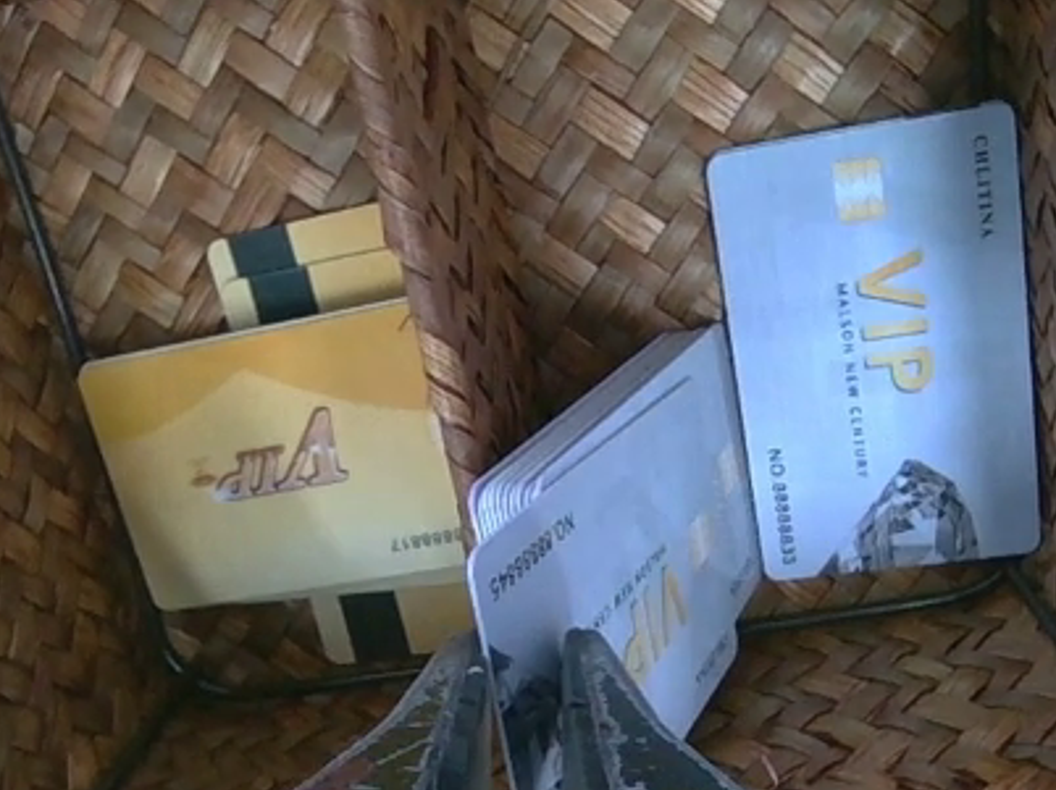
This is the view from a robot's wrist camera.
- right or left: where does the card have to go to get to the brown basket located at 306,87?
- Left
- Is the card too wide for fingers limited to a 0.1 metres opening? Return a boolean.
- False
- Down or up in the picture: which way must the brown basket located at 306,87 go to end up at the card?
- Down
